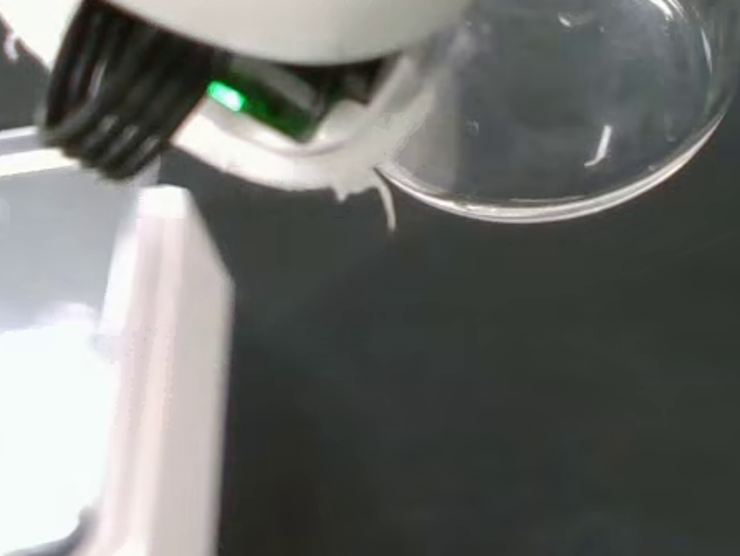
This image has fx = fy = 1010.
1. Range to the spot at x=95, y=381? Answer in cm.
26.8 centimetres
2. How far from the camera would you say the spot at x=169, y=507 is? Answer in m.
0.270 metres
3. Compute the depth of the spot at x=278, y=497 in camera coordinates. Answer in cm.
31.6 centimetres
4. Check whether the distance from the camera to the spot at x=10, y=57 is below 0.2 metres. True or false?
false
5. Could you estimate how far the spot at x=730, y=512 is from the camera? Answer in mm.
287 millimetres
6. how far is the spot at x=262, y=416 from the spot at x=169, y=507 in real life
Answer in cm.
7.3 centimetres
